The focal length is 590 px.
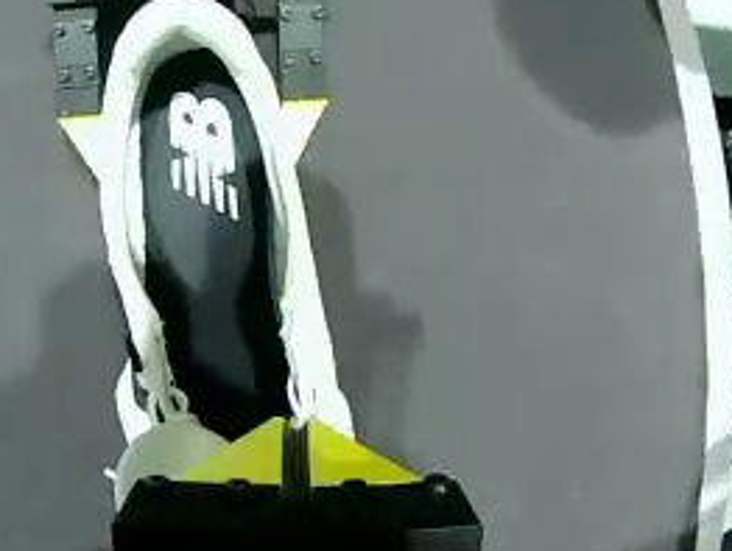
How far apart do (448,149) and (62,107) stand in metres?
0.206

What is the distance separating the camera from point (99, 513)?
284 millimetres

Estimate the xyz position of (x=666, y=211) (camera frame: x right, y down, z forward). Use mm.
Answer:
(208, -39, 371)

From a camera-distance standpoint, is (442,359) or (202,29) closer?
(202,29)

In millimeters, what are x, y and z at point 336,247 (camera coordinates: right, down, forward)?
(-16, -15, 313)

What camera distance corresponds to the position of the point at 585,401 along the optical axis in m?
0.355

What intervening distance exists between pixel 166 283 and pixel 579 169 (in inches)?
9.98

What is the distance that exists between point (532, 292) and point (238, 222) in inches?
7.10

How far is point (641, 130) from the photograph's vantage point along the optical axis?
1.197ft

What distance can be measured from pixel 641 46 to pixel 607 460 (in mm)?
285

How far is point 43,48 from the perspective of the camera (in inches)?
10.66

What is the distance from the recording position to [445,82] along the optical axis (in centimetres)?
32.8

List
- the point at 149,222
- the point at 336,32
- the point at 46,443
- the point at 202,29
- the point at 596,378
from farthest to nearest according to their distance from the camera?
the point at 596,378
the point at 336,32
the point at 46,443
the point at 149,222
the point at 202,29

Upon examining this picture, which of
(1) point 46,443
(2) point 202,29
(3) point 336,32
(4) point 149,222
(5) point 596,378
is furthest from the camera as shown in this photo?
(5) point 596,378

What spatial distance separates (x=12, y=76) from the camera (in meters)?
0.267

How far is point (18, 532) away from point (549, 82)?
418 mm

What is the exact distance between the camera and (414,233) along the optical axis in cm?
32.4

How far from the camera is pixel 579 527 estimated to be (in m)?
0.357

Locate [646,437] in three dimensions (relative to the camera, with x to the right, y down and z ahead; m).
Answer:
(0.195, 0.116, 0.369)

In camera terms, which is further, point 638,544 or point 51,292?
point 638,544

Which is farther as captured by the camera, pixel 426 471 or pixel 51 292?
pixel 426 471

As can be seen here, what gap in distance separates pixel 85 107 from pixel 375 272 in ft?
0.559

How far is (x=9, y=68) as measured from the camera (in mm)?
266
